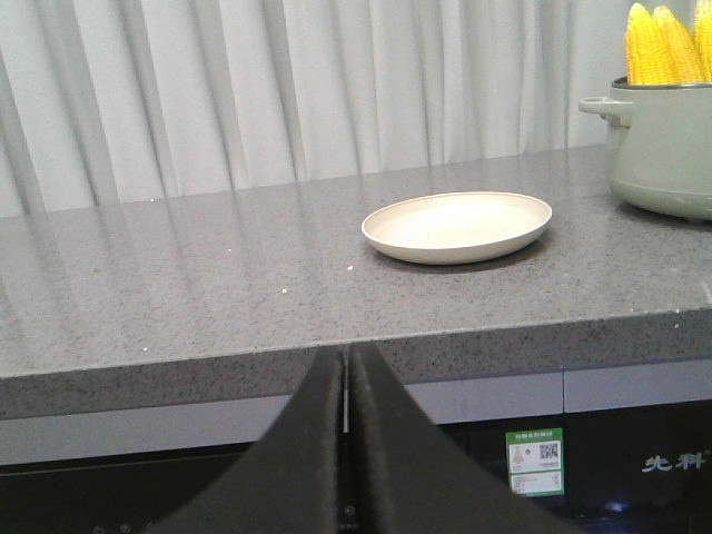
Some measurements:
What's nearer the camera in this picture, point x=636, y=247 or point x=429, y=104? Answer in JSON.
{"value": "point x=636, y=247"}
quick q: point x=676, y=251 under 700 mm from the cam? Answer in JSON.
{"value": true}
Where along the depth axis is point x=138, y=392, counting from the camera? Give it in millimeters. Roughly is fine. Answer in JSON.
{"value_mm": 442}
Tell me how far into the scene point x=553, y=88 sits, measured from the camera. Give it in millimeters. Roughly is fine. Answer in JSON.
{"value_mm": 970}
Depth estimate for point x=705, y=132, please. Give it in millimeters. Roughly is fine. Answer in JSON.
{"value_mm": 488}
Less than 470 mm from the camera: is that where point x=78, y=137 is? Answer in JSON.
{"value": false}
